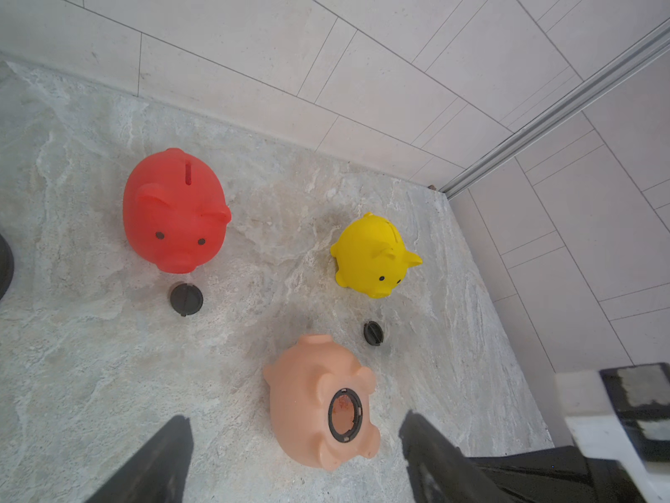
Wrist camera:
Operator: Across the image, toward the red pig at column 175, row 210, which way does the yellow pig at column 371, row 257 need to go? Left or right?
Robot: left
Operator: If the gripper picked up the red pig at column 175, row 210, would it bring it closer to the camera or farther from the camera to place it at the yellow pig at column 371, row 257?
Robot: farther
